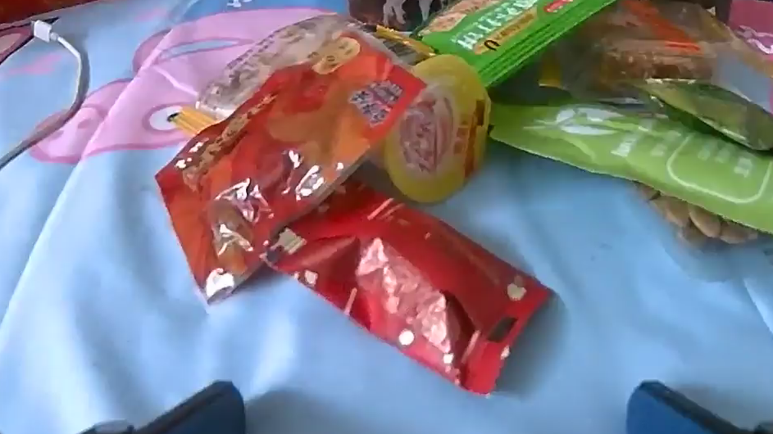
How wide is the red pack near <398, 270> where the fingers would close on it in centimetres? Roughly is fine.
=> 4 centimeters
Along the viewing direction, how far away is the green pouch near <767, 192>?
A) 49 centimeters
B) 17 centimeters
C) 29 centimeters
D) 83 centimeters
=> B
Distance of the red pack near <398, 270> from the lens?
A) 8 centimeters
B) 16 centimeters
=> B
